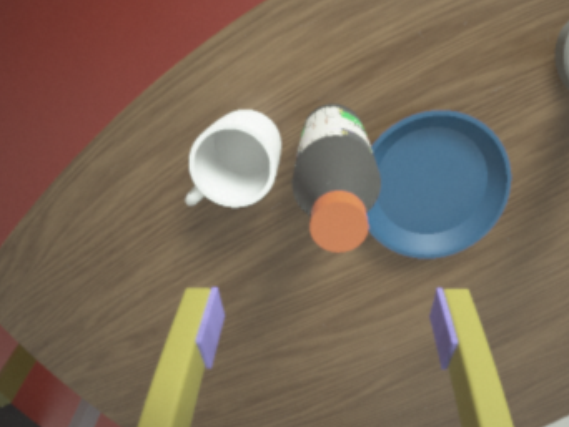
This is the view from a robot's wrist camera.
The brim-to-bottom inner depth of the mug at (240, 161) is 5.9 centimeters.
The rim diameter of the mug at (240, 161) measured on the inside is 6.6 centimeters.
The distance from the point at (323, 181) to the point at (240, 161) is 17.8 centimeters.
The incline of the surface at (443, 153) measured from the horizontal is 0°.
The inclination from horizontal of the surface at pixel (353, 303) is 0°.
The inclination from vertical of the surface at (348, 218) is 90°.
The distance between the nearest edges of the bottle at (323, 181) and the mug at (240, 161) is 1.9 centimeters.
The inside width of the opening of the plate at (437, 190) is 15.0 centimeters.
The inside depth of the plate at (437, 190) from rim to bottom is 1.7 centimeters.
